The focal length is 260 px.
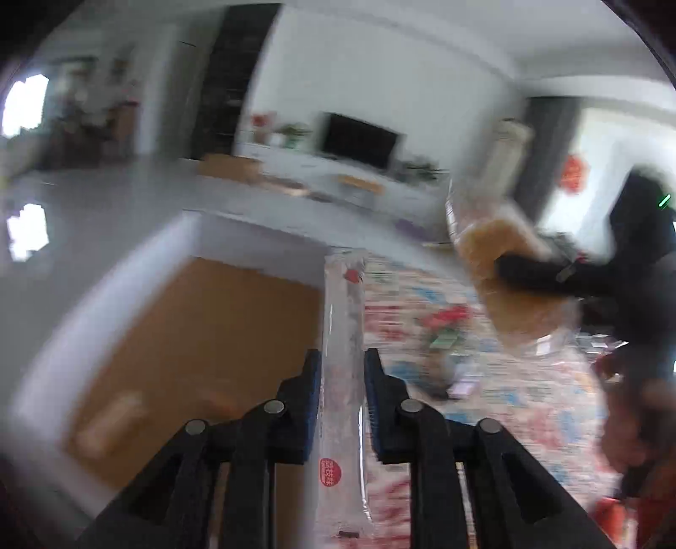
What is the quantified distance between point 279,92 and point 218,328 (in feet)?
9.897

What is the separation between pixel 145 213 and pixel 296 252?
183.4cm

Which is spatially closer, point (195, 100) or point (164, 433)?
point (164, 433)

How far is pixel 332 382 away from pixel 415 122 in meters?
3.062

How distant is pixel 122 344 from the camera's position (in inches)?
10.43

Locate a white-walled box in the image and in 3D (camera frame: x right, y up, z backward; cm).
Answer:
(127, 296), at (-30.6, -0.8, -27.8)

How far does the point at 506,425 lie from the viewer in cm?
35.4

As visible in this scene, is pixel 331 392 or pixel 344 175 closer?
pixel 331 392

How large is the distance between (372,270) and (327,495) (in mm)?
583

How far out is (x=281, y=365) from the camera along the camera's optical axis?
13.64 inches

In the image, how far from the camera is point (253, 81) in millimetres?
2086

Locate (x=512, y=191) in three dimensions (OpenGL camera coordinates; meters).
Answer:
(1.931, 1.128, -2.327)

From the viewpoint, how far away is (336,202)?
8.801 feet

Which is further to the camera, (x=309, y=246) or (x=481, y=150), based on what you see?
(x=481, y=150)

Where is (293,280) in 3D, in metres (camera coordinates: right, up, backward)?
(-0.093, 0.020, -0.497)

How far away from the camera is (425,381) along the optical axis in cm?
39.4

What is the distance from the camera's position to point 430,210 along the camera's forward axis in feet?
8.861

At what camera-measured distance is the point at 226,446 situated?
0.212ft
